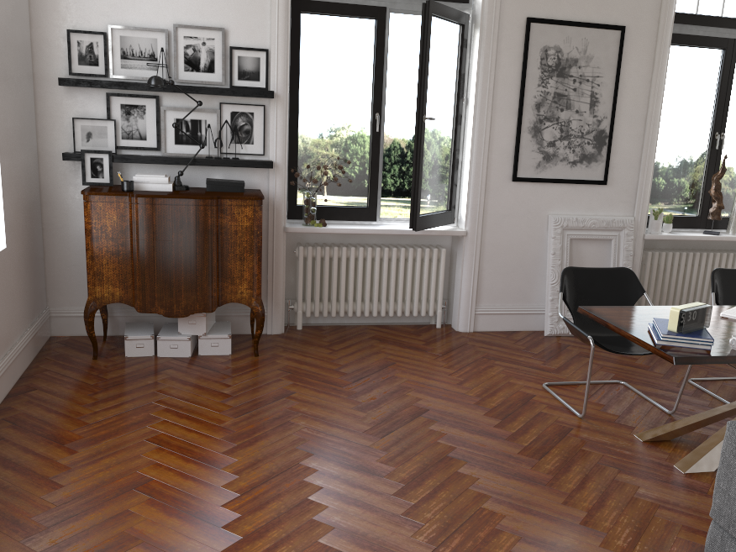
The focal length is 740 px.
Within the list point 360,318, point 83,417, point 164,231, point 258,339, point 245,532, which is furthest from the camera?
point 360,318

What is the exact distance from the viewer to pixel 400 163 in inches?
377

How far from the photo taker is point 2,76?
15.6ft

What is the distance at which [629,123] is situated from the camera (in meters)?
6.49

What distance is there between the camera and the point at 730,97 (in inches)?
273

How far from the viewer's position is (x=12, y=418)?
4325mm

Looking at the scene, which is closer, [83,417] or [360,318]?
[83,417]

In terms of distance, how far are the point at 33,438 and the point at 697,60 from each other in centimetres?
623

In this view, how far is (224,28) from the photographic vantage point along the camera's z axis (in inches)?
225

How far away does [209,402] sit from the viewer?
15.4 ft

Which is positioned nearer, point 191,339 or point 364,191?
point 191,339

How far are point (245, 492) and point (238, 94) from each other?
3200 mm

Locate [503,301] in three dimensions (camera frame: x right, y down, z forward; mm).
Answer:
(1212, 225, 6609)

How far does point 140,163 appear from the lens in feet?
18.5

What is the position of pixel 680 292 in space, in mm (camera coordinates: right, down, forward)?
(3003, 161, 7071)

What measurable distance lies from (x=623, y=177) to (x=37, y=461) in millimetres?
5160

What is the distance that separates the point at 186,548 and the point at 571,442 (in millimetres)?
2309

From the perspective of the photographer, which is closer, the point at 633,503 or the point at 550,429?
the point at 633,503

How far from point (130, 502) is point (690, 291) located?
18.6ft

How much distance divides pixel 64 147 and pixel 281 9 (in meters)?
1.92

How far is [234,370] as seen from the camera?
17.4 feet

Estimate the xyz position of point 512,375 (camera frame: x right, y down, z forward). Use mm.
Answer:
(1069, 735, 5469)

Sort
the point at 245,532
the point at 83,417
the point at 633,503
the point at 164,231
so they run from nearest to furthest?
the point at 245,532 < the point at 633,503 < the point at 83,417 < the point at 164,231
